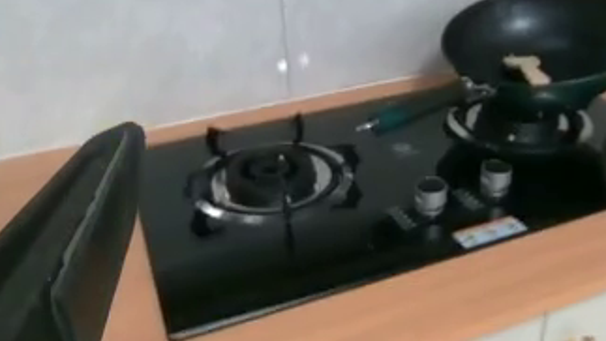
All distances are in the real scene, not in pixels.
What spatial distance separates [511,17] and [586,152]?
276 millimetres

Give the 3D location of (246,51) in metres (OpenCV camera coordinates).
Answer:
(-0.086, -0.185, 0.956)

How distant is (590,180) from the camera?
0.719 meters

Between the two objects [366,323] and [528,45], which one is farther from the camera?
[528,45]

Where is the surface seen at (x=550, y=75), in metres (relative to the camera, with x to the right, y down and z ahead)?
(0.371, -0.141, 0.895)

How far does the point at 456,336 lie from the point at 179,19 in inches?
23.77

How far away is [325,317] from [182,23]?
1.726ft

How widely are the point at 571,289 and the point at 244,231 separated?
0.346m

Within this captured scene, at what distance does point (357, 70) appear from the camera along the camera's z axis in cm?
103.6

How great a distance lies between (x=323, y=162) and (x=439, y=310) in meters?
0.276

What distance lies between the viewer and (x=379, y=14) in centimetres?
100.0

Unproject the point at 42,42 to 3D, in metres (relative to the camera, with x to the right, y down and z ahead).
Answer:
(-0.357, -0.177, 0.856)

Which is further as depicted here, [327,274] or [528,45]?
[528,45]

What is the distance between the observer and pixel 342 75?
1030mm

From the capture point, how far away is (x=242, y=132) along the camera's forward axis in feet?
2.951

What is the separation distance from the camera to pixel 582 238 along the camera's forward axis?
2.102 ft

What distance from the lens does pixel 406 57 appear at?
1054mm

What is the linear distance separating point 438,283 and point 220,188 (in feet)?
0.972

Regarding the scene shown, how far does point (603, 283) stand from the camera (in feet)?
1.930

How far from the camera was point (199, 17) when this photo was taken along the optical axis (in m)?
0.910

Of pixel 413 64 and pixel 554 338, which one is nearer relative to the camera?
pixel 554 338
